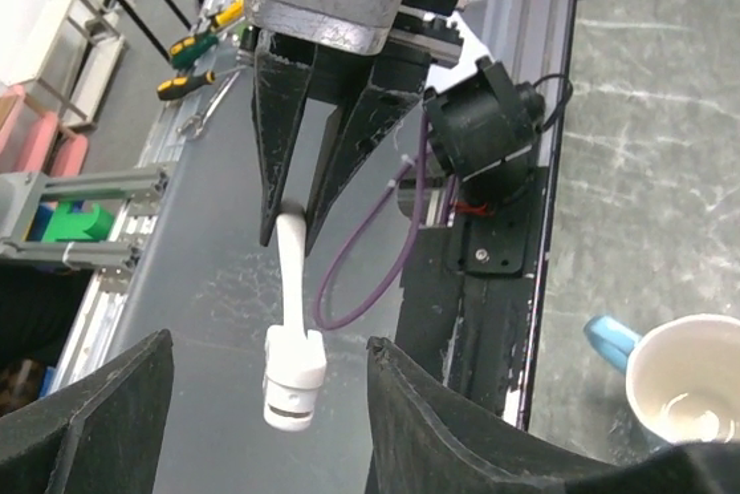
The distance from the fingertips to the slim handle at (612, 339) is 11.9 in.
